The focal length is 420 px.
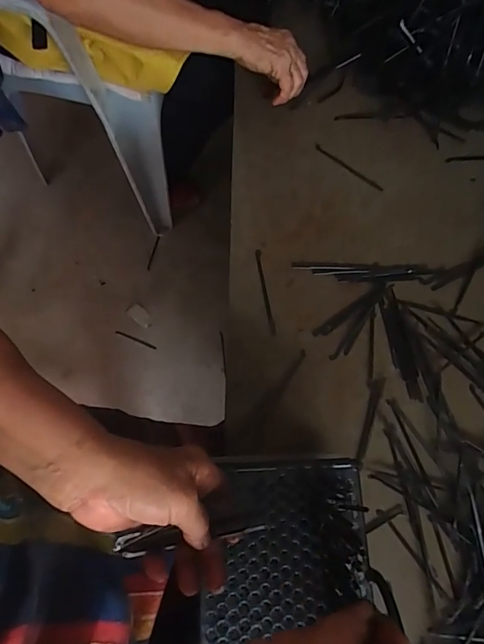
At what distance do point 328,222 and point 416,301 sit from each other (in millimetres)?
151

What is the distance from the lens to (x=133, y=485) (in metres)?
0.267

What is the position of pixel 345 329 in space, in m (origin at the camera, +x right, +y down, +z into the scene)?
(0.125, 0.009, 0.509)

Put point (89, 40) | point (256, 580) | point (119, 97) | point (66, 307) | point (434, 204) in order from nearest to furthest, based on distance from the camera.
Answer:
point (256, 580), point (434, 204), point (89, 40), point (119, 97), point (66, 307)

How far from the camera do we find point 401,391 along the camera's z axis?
1.608 feet

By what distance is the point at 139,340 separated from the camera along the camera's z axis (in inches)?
40.33

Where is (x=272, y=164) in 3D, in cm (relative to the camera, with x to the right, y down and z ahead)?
(4.1, -20.9, 55.8)

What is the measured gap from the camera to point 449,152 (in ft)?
1.974

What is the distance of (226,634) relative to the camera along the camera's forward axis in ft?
1.087

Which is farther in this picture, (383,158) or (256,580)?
(383,158)

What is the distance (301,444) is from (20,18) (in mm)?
709

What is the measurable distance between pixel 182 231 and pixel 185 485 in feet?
2.971

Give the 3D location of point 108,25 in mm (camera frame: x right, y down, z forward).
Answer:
(-158, -351, 499)

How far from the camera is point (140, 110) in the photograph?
76.8 cm

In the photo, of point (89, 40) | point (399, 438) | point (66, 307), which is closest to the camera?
point (399, 438)

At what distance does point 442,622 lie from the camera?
41.7cm

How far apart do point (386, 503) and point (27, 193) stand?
1117 millimetres

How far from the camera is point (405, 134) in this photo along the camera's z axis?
23.60 inches

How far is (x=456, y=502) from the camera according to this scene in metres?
0.447

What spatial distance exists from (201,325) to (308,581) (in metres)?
0.693

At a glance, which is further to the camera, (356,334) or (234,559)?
(356,334)

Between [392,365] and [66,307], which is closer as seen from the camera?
[392,365]

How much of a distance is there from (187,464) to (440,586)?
0.316 meters
